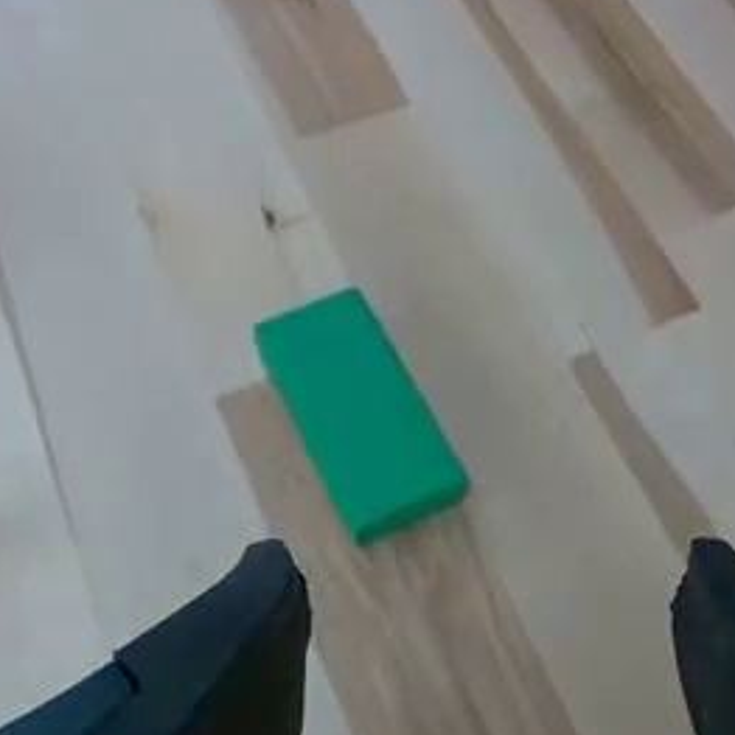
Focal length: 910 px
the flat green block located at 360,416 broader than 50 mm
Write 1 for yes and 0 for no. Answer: 0
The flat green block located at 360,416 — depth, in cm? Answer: ~21.9 cm
